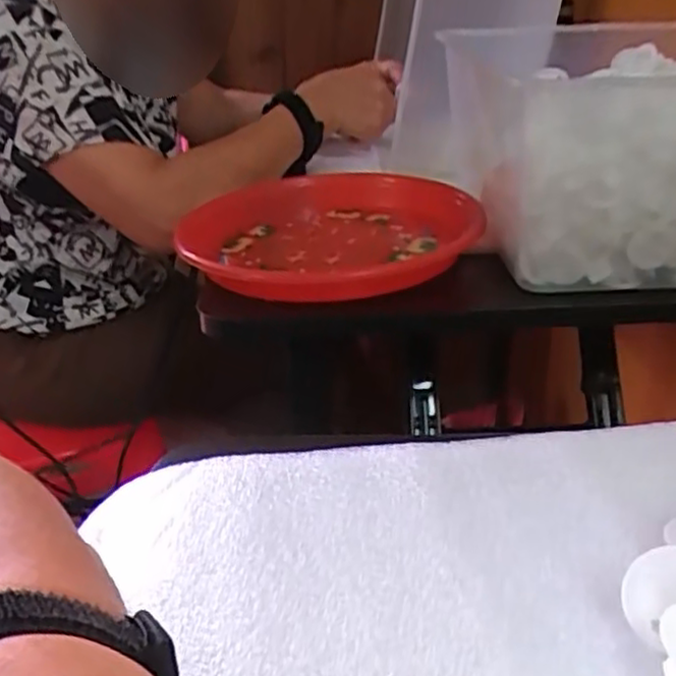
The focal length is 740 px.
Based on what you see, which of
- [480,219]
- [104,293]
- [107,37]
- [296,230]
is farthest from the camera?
[107,37]

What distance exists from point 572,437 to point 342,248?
31.2 centimetres

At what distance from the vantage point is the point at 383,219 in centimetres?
63.2

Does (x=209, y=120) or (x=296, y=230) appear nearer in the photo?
(x=296, y=230)

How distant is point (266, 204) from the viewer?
25.55 inches

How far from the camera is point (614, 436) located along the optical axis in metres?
0.338

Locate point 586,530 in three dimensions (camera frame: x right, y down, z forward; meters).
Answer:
(0.095, 0.073, 0.281)

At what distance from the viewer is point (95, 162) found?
26.14 inches

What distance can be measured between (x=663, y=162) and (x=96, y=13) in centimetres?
101.1

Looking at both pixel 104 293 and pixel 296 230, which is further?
pixel 104 293

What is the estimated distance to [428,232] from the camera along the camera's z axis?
594 millimetres

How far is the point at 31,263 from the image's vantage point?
0.795 m

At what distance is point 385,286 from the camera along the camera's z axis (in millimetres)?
497

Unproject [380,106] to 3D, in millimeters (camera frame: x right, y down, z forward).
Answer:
(45, -246, 783)

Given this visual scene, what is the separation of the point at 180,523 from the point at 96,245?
0.575m

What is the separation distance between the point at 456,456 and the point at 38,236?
60.8 centimetres

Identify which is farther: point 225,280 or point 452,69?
point 452,69

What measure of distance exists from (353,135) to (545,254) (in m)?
0.385

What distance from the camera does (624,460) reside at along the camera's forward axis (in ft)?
1.050

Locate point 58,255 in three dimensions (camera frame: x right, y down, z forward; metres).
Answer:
(-0.303, -0.090, 0.796)

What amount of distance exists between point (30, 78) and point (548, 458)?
22.85 inches

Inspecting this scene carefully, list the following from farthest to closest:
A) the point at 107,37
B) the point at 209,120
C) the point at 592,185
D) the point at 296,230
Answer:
the point at 107,37
the point at 209,120
the point at 296,230
the point at 592,185

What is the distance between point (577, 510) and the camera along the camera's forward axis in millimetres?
287
